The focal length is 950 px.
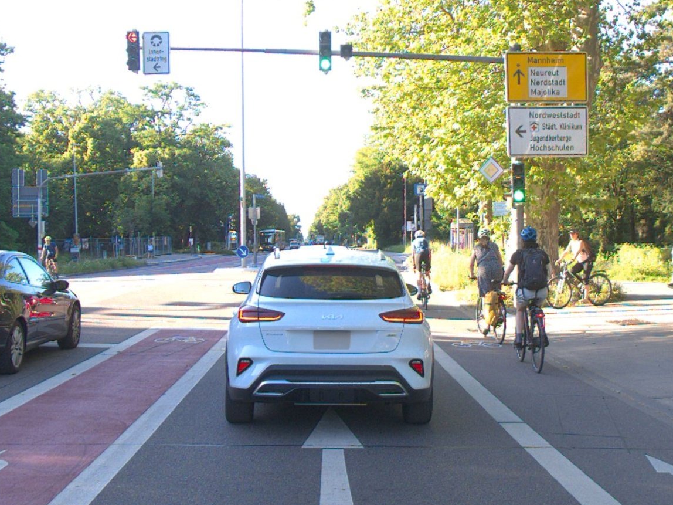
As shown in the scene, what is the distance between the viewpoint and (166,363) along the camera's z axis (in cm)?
1240

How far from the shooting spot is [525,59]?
66.5 ft

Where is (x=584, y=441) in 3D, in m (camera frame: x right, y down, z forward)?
(2.01, 1.46, 7.64)

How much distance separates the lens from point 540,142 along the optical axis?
801 inches

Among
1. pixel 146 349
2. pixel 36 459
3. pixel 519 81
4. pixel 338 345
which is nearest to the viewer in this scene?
pixel 36 459

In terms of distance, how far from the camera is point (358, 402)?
24.8 ft

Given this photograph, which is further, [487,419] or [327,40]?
[327,40]

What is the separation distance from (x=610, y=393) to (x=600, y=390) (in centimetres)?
31

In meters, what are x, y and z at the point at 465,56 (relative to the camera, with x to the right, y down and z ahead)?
(3.10, -4.49, 22.55)

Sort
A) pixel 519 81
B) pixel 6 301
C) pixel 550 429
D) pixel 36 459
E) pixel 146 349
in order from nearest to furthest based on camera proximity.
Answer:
1. pixel 36 459
2. pixel 550 429
3. pixel 6 301
4. pixel 146 349
5. pixel 519 81

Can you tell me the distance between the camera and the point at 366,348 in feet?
24.6

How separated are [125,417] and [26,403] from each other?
1.37 m

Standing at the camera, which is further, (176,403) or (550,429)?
(176,403)

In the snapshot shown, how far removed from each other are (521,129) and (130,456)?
14925 mm

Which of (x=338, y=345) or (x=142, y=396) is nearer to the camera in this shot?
(x=338, y=345)

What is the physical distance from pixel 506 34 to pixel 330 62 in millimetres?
3959

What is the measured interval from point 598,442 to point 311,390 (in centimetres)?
239

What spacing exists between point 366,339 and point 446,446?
3.35ft

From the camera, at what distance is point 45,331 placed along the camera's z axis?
40.8ft

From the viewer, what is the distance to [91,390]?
10090 millimetres

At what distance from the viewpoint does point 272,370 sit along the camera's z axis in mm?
7544

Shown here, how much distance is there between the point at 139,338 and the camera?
15475 mm

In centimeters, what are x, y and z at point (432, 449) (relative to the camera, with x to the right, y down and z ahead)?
(76, 147, 743)
